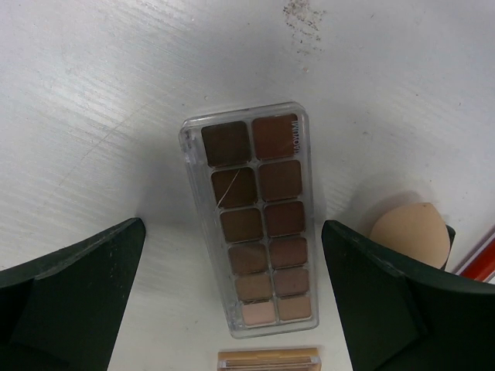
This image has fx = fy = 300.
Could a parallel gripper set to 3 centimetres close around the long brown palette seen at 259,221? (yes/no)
no

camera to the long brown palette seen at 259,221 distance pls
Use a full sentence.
In this image, the depth of the long brown palette seen at 259,221 is roughly 14.5 centimetres.

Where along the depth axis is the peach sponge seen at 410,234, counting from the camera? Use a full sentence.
The peach sponge seen at 410,234 has a depth from the camera of 13.0 centimetres.

